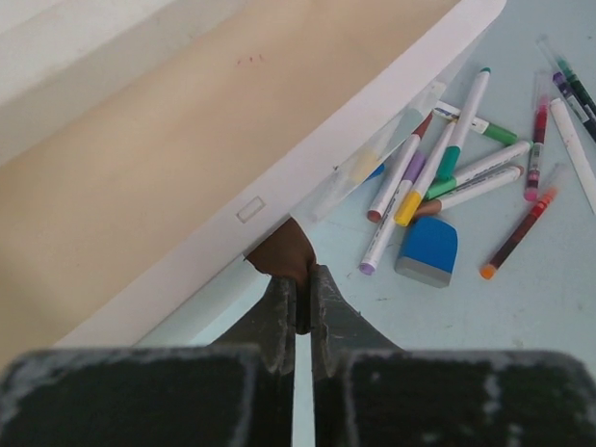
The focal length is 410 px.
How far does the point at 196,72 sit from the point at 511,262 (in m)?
0.309

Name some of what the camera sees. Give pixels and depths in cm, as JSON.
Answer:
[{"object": "blue eraser", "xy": [429, 250], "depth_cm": 33.8}]

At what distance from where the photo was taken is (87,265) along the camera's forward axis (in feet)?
0.586

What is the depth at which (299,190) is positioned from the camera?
0.116 meters

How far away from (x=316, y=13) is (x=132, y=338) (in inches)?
7.29

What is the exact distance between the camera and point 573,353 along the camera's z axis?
0.345m

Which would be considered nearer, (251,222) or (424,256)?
(251,222)

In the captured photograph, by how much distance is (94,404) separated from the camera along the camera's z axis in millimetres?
33

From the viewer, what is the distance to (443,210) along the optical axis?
1.214 ft

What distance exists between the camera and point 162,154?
0.192 m

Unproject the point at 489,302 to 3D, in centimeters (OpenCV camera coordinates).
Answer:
(16.6, 6.9, 35.1)

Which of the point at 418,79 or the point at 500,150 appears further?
the point at 500,150

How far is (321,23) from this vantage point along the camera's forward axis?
215mm

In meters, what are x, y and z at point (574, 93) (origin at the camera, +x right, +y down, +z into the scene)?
(0.282, -0.132, 0.409)

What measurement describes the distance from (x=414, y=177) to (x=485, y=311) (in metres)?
0.131

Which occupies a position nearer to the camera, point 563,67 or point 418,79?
point 418,79

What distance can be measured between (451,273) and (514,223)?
0.301ft

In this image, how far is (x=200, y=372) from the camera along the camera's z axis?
1.34 inches
